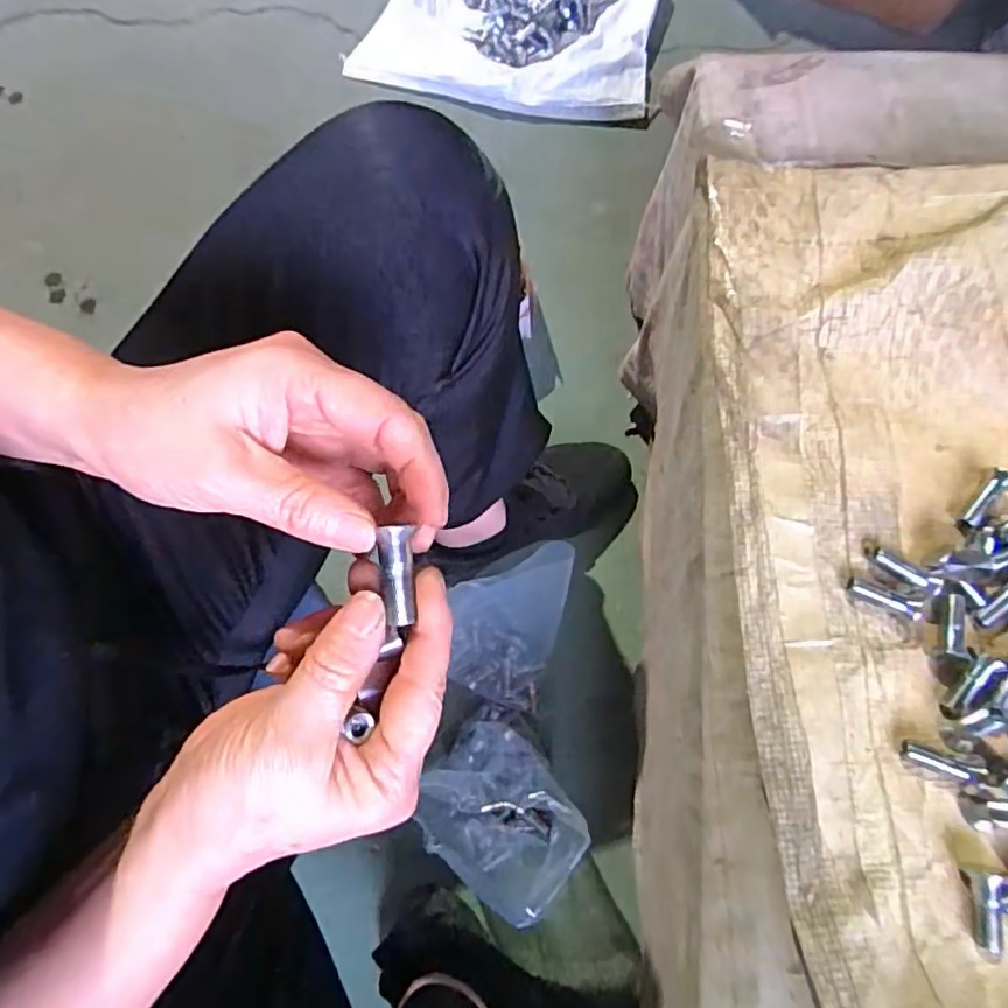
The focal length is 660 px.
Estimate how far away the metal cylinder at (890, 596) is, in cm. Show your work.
Opposite edges: (846, 584), (924, 615)
Actual size ≈ 4.5 cm
Size in pixels = sqrt((924 - 846)^2 + (615 - 584)^2) = 84 px
Depth = focal length * actual size / size in pixels = 660 * 4.5 / 84 = 35.4 cm
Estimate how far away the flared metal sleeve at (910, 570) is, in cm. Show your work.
Opposite edges: (868, 552), (941, 592)
Actual size ≈ 4.5 cm
Size in pixels = sqrt((941 - 868)^2 + (592 - 552)^2) = 83 px
Depth = focal length * actual size / size in pixels = 660 * 4.5 / 83 = 35.8 cm
